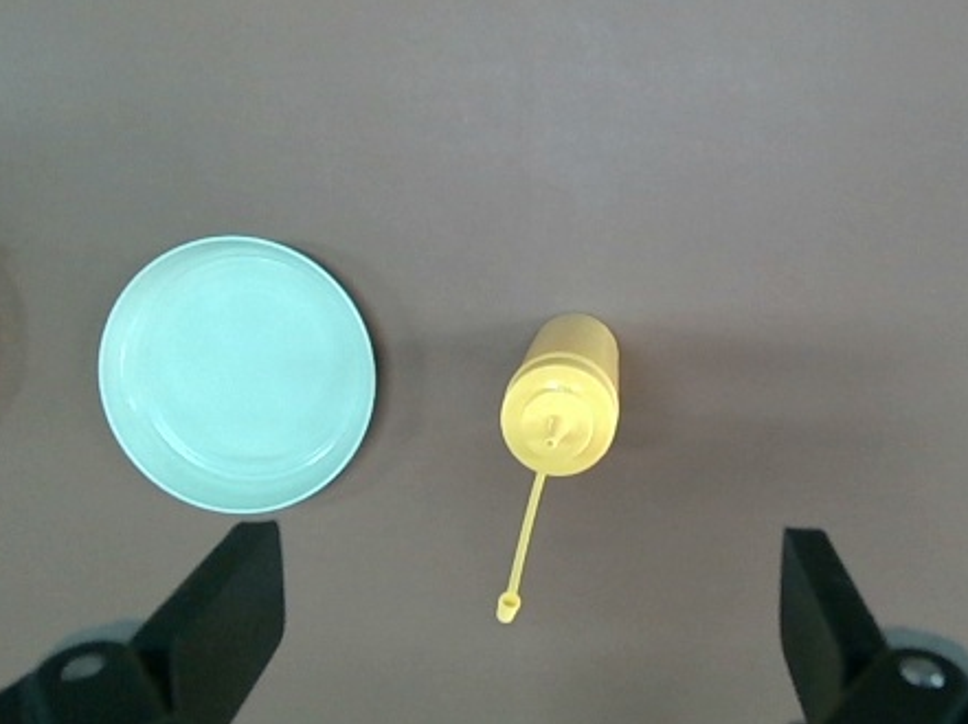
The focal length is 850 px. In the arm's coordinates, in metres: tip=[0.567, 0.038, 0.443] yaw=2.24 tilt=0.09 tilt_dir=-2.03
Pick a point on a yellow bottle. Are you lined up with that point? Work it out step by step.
Yellow bottle: at (563, 391)
Where the gripper would land: (599, 302)
Gap right in the image ≈ -0.015 m
Gap up in the image ≈ -0.029 m
Image right, in the arm's axes = (cos(yaw), sin(yaw)) = (cos(2.24), sin(2.24)) = (-0.620, 0.784)
Image up, in the arm's axes = (-sin(yaw), cos(yaw)) = (-0.784, -0.620)
Move = gap right × image right + gap up × image up = -0.015 × (-0.620, 0.784) + (-0.029) × (-0.784, -0.620) = (0.032, 0.006) m
New position = tip + move = (0.567, 0.038) + (0.032, 0.006) = (0.599, 0.044) m
Length of the move = √(0.032² + 0.006²) = 0.033 m
Lined up (within 0.02 m)? 0.033 ≥ 0.02, so no
